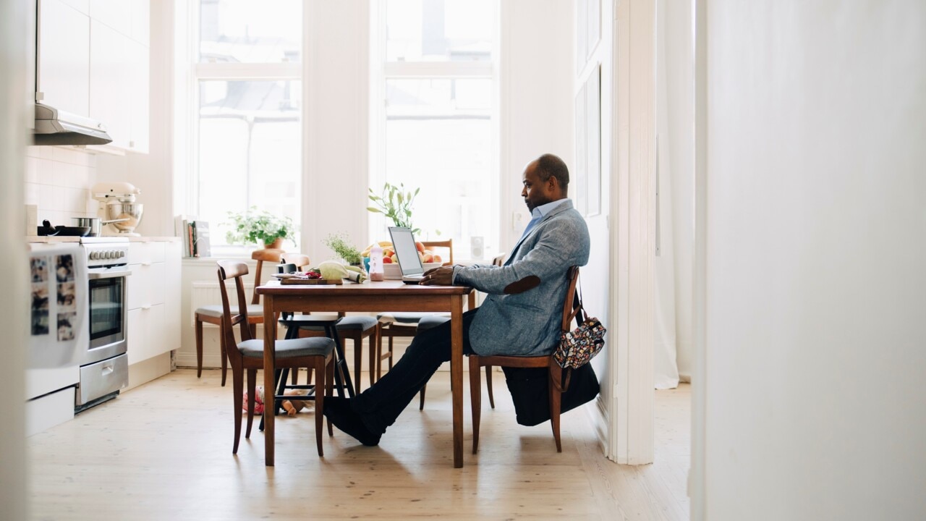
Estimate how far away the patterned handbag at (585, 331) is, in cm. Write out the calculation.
Edge pixels: (580, 294), (555, 361)
Physical span ≈ 31.0 cm
Span in pixels = √((580 − 555)² + (361 − 294)²) = 72 px
Focal length ≈ 620 px
Distance = focal length × physical span / span in pixels = 620 × 31.0 / 72 = 266.9 cm
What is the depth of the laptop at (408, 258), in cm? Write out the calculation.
Edge pixels: (399, 226), (415, 283)
Physical span ≈ 30.8 cm
Span in pixels = √((415 − 399)² + (283 − 226)²) = 59 px
Distance = focal length × physical span / span in pixels = 620 × 30.8 / 59 = 323.7 cm
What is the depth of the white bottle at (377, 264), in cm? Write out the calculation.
Edge pixels: (376, 244), (376, 281)
Physical span ≈ 18.3 cm
Span in pixels = 281 − 244 = 37 px
Distance = focal length × physical span / span in pixels = 620 × 18.3 / 37 = 306.6 cm
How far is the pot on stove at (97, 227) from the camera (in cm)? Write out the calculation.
Edge pixels: (71, 218), (129, 219)
Physical span ≈ 35.3 cm
Span in pixels = √((129 − 71)² + (219 − 218)²) = 58 px
Distance = focal length × physical span / span in pixels = 620 × 35.3 / 58 = 377.3 cm
